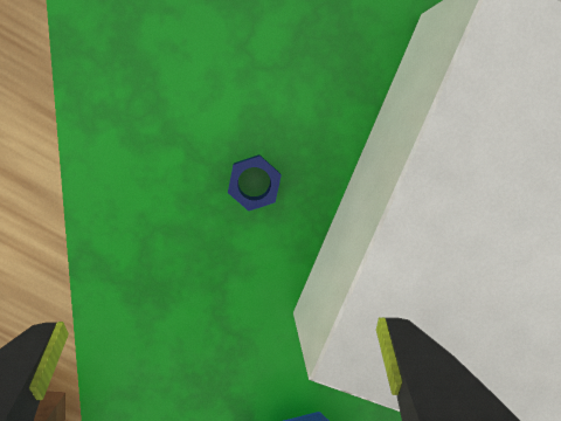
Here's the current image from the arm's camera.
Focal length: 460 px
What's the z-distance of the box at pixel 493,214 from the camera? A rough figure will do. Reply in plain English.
Close to 118 millimetres.

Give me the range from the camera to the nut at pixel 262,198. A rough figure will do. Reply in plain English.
Around 152 millimetres.

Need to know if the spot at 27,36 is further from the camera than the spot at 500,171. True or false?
true

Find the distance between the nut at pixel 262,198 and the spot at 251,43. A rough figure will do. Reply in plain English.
roughly 51 millimetres

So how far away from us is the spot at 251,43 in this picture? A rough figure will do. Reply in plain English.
Maybe 151 millimetres.

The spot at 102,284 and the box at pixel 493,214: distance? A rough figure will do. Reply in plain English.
The distance is about 127 millimetres.

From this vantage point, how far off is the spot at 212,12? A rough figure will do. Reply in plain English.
Looks like 148 millimetres.

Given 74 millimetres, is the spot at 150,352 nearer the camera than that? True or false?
false

